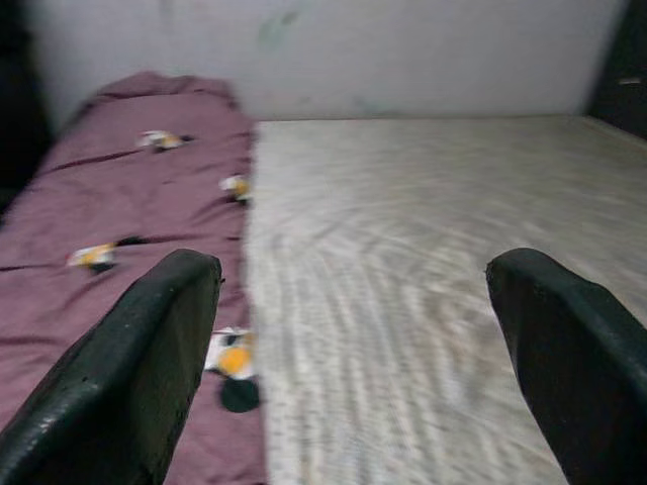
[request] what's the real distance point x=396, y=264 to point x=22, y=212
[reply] Measured point to point, point x=396, y=264 and point x=22, y=212 are 27.9 inches apart.
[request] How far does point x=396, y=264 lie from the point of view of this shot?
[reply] Point x=396, y=264 has a depth from the camera of 27.6 inches.
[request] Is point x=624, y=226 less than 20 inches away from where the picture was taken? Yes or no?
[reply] No.
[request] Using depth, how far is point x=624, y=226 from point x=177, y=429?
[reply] Straight-line distance, point x=624, y=226 to point x=177, y=429: 39.0 inches.
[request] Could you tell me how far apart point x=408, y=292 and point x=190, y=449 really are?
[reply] The distance from point x=408, y=292 to point x=190, y=449 is 14.8 inches.
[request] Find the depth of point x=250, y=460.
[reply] The camera sees point x=250, y=460 at a depth of 16.0 inches.
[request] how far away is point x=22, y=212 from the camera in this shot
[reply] Seen from the camera, point x=22, y=212 lies at a depth of 30.6 inches.
